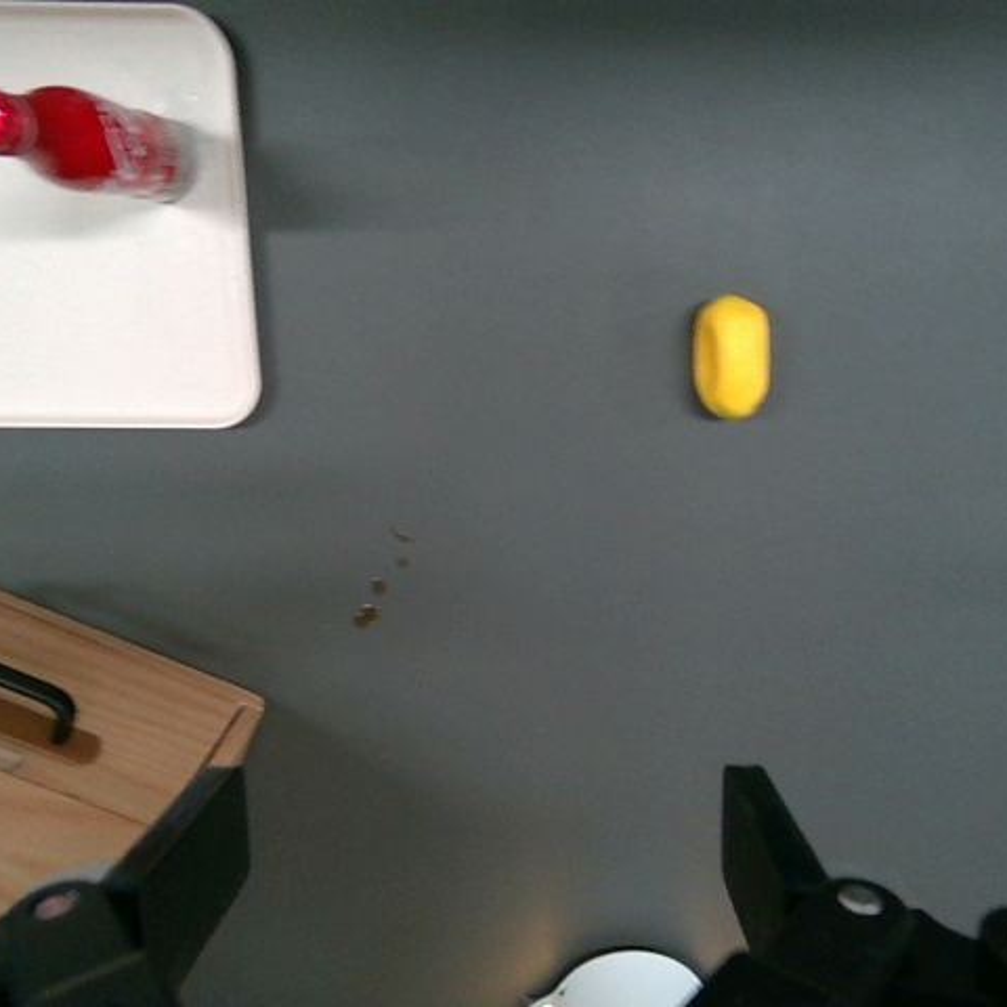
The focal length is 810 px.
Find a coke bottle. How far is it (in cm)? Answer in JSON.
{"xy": [89, 145], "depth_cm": 40.9}
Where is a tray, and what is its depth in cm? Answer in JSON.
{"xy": [15, 303], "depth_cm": 55.2}
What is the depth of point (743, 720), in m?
0.663
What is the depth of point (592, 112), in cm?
52.3
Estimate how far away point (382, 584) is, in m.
0.621
